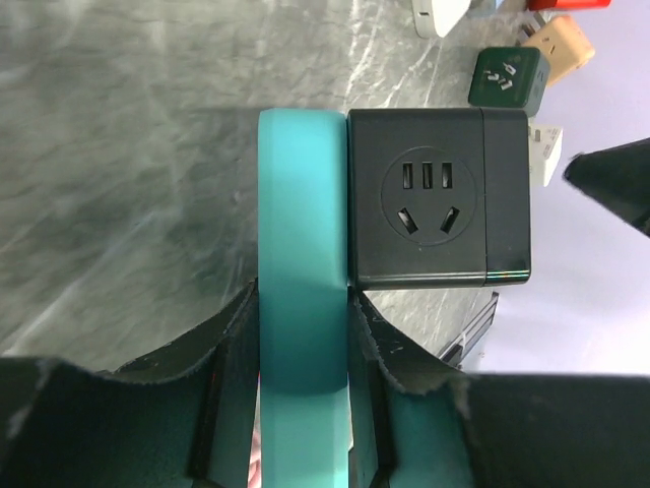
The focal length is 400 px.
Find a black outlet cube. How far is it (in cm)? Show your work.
Location: (511, 75)
Endpoints: (474, 71), (545, 84)
Size in the image = √((545 − 474)² + (84 − 71)²) = 72 px
Real size ≈ 6.9 cm
Distance = focal length × real size ÷ size in the image = 400 × 6.9 ÷ 72 = 38.3 cm
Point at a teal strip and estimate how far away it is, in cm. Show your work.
Location: (303, 142)
Endpoints: (260, 298), (347, 298)
Size in the image = 347 − 260 = 87 px
Real size ≈ 2.7 cm
Distance = focal length × real size ÷ size in the image = 400 × 2.7 ÷ 87 = 12.4 cm
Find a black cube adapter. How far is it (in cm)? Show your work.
Location: (439, 192)
Endpoints: (436, 108), (440, 286)
Size in the image = √((440 − 436)² + (286 − 108)²) = 178 px
Real size ≈ 5.7 cm
Distance = focal length × real size ÷ size in the image = 400 × 5.7 ÷ 178 = 12.8 cm
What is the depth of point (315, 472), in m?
0.134
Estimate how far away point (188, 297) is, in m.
0.205
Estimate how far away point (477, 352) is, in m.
0.793
